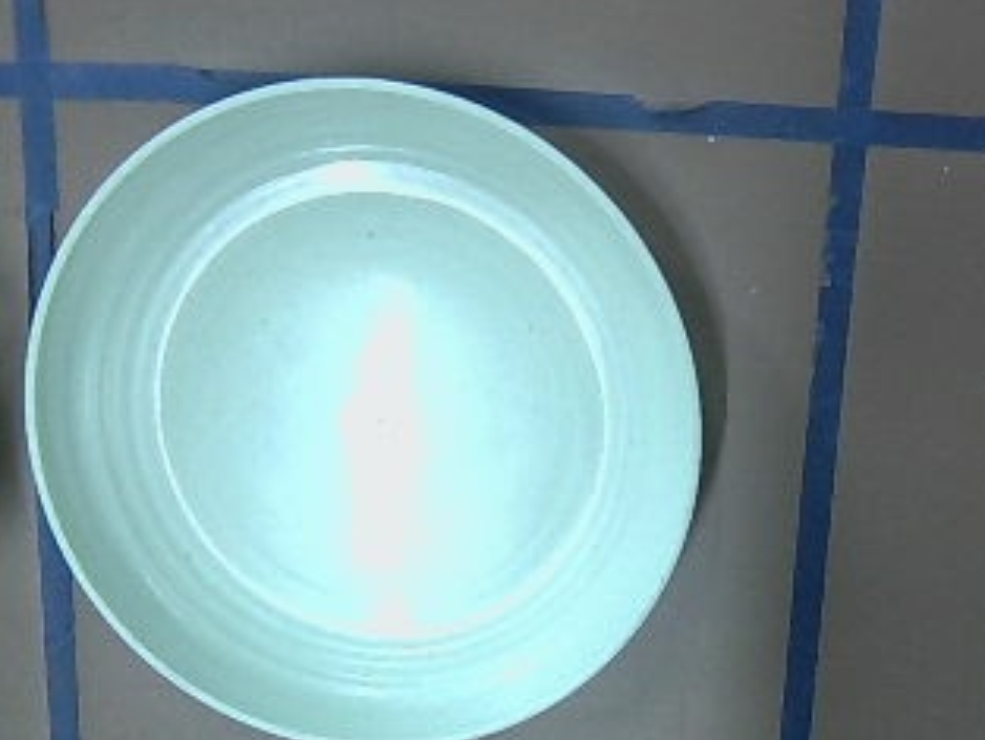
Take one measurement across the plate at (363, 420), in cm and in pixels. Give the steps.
Actual span ~ 19.7 cm
Edge pixels: (26, 414), (700, 414)
Span in the image = 700 - 26 = 674 px
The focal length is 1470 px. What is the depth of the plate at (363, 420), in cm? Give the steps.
Distance = focal length * actual span / span in the image = 1470 * 19.7 / 674 = 43.0 cm
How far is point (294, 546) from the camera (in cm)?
46.1
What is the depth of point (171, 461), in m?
0.453
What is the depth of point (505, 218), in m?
0.429
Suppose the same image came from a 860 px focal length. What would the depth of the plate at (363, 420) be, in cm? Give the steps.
Distance = focal length * actual span / span in the image = 860 * 19.7 / 674 = 25.1 cm
